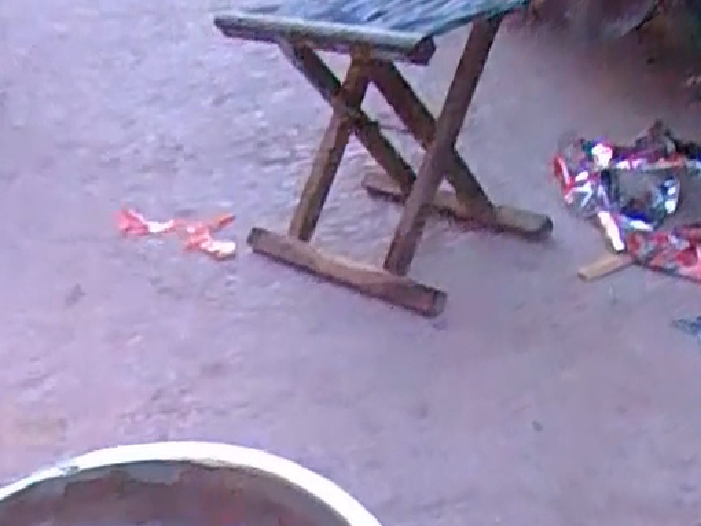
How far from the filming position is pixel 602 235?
112.8 centimetres

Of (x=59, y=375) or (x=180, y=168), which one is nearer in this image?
(x=59, y=375)

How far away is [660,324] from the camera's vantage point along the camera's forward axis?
97.2 centimetres

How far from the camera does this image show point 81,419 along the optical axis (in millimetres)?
910

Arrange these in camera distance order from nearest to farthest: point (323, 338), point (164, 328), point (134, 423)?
point (134, 423) < point (323, 338) < point (164, 328)

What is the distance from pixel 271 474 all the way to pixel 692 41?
93.3 cm

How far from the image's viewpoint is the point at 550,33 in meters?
1.277

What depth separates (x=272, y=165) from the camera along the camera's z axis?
1.474m

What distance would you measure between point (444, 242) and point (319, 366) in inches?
10.41

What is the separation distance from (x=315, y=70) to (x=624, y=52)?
51.0cm

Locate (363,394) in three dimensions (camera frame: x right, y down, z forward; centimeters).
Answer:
(1.3, 12.7, 90.4)

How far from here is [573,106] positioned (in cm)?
137.0

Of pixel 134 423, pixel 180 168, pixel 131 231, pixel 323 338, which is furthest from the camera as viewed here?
pixel 180 168

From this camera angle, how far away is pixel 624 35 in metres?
1.290

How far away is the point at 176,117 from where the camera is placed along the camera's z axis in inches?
68.65

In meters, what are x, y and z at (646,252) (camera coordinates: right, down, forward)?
(0.341, -0.013, 1.081)

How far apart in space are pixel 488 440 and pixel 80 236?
2.331 ft

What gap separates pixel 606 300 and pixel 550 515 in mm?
341

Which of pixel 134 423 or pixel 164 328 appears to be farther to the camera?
pixel 164 328

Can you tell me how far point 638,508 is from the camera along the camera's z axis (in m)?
0.738

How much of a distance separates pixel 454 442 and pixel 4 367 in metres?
0.545

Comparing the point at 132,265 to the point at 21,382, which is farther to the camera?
the point at 132,265

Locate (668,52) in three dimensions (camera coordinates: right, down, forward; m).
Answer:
(0.444, -0.293, 1.313)
